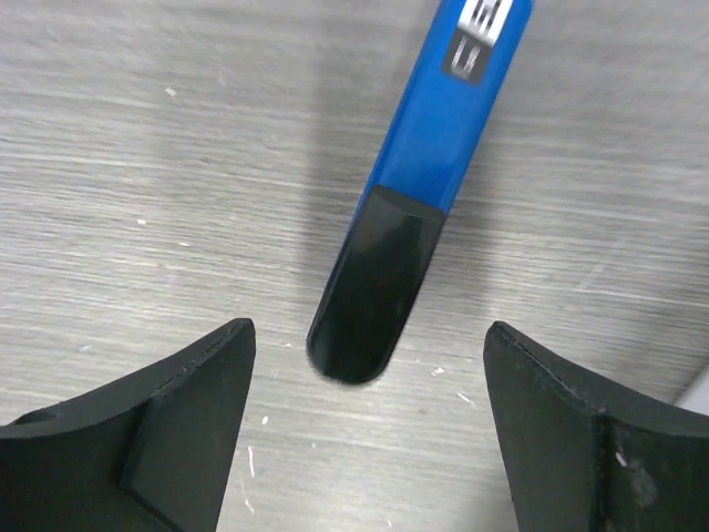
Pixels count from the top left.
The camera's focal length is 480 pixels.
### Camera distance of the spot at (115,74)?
20.4 centimeters.

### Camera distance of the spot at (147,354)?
23.3 centimeters.

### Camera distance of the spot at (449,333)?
20.9 centimeters.

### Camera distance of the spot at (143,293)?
22.6 centimeters.

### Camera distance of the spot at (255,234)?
21.1 centimeters.

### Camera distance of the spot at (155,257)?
22.1 centimeters.

